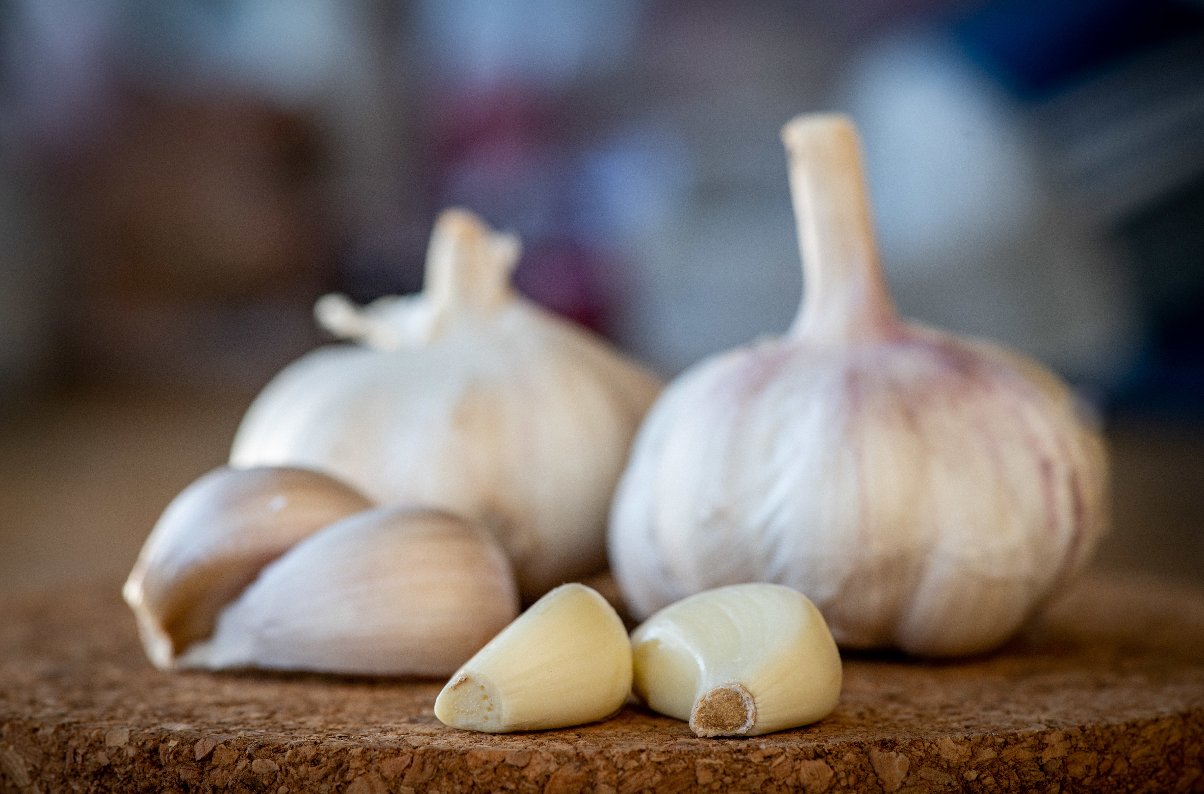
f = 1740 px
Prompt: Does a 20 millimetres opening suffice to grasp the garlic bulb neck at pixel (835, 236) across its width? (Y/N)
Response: Y.

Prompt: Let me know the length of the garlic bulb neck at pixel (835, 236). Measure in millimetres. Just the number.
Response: 26

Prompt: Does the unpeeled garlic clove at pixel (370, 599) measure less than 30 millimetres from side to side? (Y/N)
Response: Y.

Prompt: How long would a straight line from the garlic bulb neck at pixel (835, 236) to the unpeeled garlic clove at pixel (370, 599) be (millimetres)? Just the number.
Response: 68

